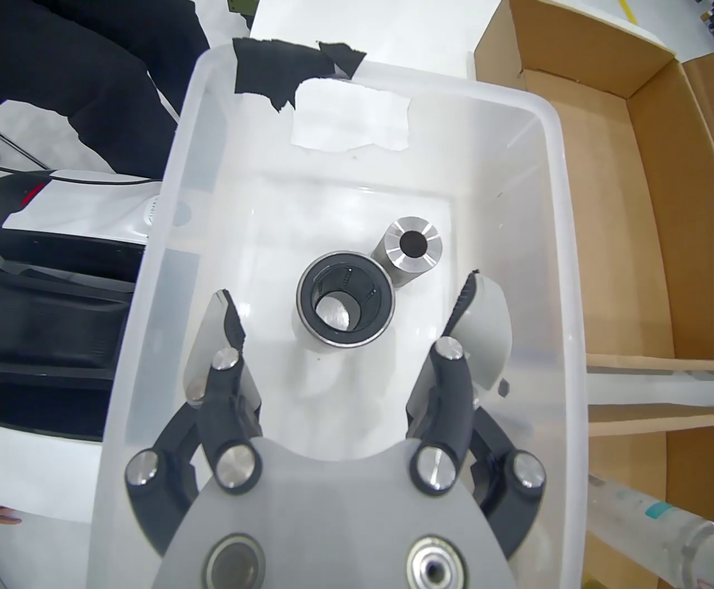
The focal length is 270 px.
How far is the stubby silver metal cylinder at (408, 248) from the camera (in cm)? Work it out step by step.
True size ≈ 3.7 cm
Endpoints: (390, 224), (425, 271)
Size in the image = √((425 − 390)² + (271 − 224)²) = 59 px
Distance = focal length × true size ÷ size in the image = 270 × 3.7 ÷ 59 = 16.9 cm
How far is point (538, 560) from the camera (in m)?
0.109
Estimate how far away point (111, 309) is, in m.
0.469
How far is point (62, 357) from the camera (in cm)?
43.4
